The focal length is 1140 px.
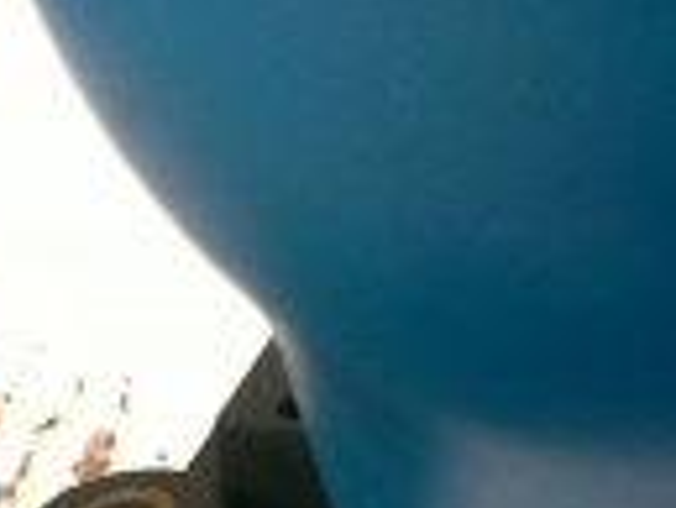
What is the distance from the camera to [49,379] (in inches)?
8.44

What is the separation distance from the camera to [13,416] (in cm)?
21.1

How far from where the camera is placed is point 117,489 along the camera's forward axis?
0.269 feet

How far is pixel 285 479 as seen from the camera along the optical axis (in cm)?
8.4

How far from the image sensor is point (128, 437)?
20.4cm
